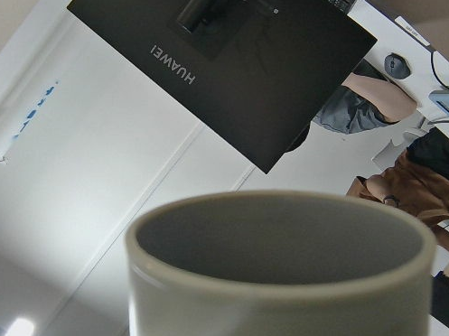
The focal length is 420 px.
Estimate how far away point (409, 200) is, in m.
1.779
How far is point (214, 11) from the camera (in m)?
0.836
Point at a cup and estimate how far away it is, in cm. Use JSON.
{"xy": [254, 274], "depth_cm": 15.5}
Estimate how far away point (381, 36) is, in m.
1.153
